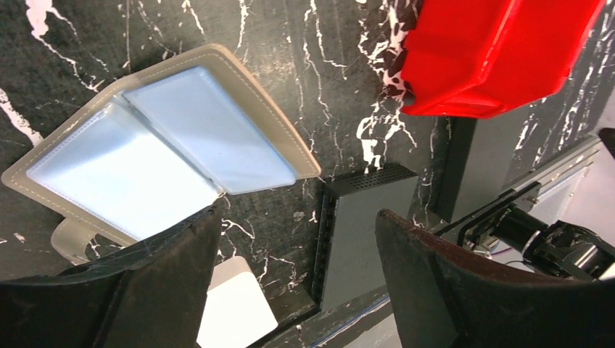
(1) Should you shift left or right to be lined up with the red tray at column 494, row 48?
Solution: Right.
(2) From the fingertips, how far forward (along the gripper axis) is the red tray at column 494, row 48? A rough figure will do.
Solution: 0.11 m.
